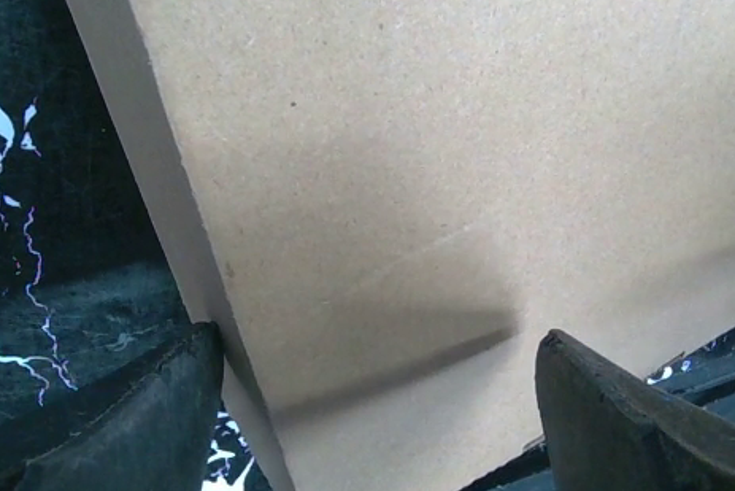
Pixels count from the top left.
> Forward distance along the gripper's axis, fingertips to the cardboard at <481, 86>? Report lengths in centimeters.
about 2.2 centimeters
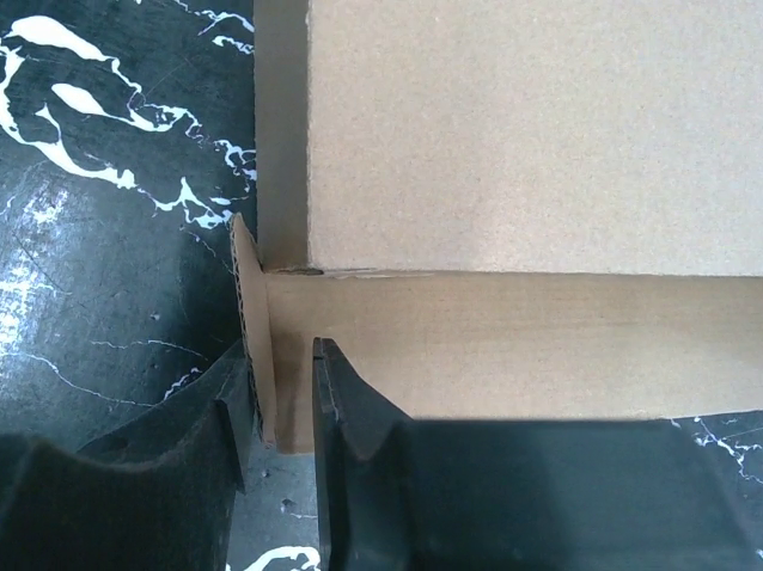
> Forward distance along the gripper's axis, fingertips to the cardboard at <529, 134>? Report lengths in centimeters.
about 2.6 centimeters
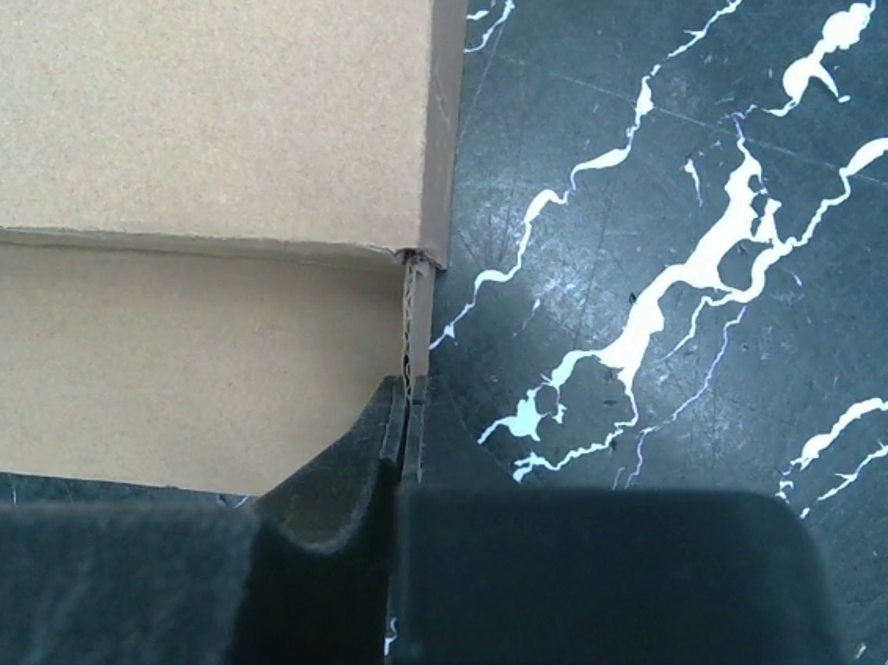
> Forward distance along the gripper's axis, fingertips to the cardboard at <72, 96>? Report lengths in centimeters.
about 1.5 centimeters
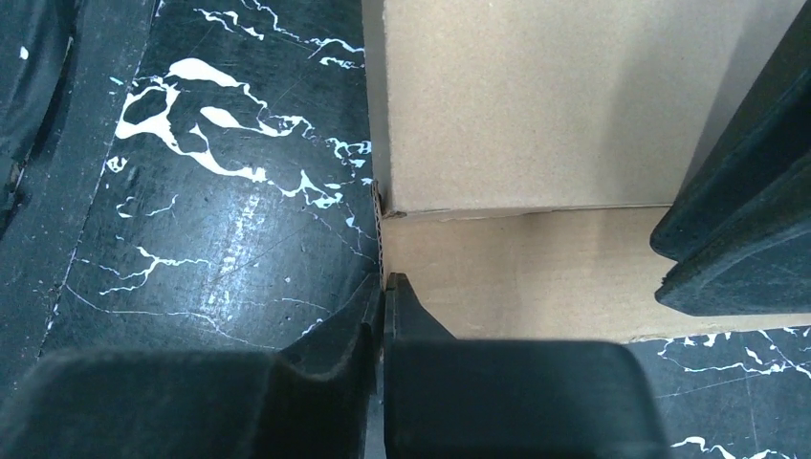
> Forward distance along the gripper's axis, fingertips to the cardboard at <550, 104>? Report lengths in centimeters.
about 3.7 centimeters
